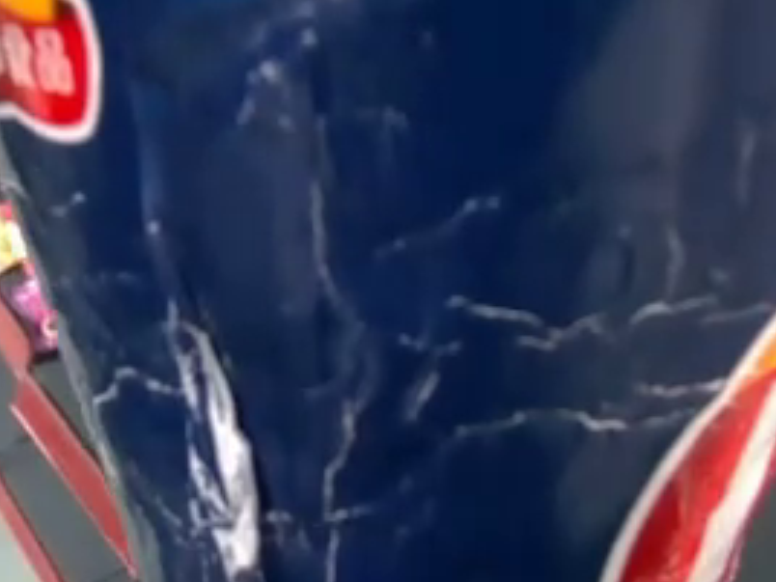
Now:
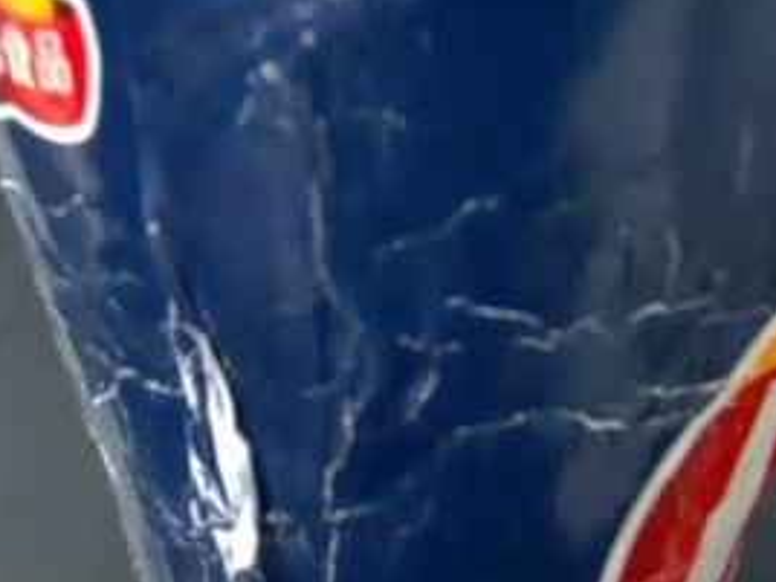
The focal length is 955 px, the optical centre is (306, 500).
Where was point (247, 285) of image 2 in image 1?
on the gripper
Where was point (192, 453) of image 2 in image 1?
on the gripper
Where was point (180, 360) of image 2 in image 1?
on the gripper
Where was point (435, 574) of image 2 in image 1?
on the gripper
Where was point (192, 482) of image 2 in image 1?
on the gripper
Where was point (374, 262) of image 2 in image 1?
on the gripper
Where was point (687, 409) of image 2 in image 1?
on the gripper
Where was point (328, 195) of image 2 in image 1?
on the gripper
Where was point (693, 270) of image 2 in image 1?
on the gripper
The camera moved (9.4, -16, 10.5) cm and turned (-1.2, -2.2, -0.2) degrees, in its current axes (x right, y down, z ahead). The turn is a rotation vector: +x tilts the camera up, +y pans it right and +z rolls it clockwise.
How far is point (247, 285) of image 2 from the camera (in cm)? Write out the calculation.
In image 1: it moves with the camera, so can't triangulate
Depth ≈ 4.7 cm
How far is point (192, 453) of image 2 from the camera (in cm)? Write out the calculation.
In image 1: it moves with the camera, so can't triangulate
Depth ≈ 5.5 cm
